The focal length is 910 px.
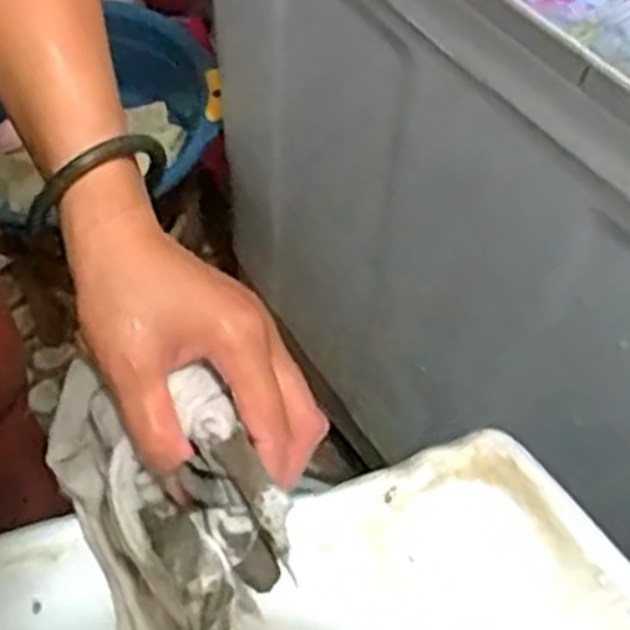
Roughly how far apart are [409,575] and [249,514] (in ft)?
0.43

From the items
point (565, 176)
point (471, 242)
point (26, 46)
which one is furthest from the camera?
point (471, 242)

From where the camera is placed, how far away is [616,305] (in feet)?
1.94

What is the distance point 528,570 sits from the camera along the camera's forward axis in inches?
18.55

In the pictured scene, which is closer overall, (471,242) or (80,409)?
(80,409)

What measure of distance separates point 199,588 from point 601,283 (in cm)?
35.1

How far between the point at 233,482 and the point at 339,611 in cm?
12.7

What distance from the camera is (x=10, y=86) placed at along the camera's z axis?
0.39 meters

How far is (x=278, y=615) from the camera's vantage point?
46.0cm

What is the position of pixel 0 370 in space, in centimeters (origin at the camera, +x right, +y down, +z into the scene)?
(-27.9, 4.9, 79.5)

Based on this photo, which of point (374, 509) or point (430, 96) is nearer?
point (374, 509)

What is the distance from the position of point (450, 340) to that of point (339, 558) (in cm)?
34.3

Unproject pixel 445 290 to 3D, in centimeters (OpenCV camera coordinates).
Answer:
(10.1, -2.2, 75.0)

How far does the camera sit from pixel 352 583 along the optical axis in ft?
1.52

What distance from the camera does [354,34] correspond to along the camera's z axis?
0.66 metres

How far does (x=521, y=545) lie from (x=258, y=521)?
173 millimetres

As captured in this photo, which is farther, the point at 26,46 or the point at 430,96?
the point at 430,96

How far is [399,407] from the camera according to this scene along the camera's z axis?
3.019ft

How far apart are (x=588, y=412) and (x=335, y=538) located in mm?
283

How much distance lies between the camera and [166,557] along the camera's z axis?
0.34 metres

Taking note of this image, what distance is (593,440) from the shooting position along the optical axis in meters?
0.70

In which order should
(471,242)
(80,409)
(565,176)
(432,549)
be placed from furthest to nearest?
1. (471,242)
2. (565,176)
3. (432,549)
4. (80,409)

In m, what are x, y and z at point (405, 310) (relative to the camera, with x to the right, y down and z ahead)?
(0.076, -0.007, 0.816)
